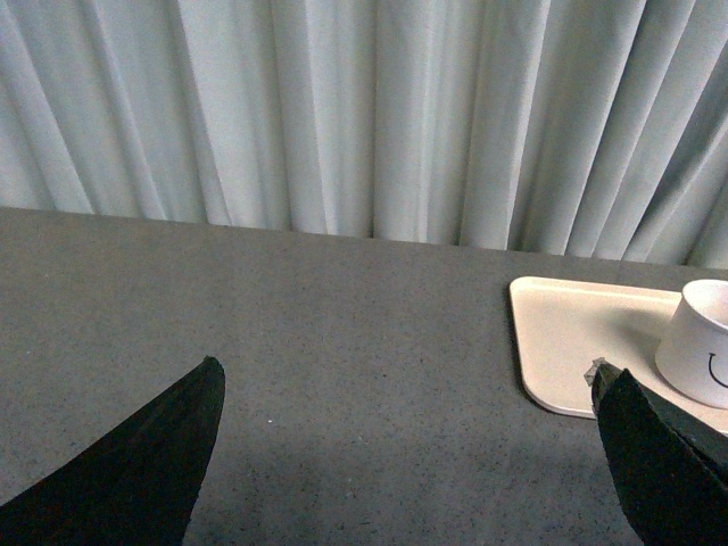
depth to point column 647, row 393:
87 millimetres
depth to point column 56, row 253:
653 millimetres
depth to point column 312, row 173:
650 millimetres
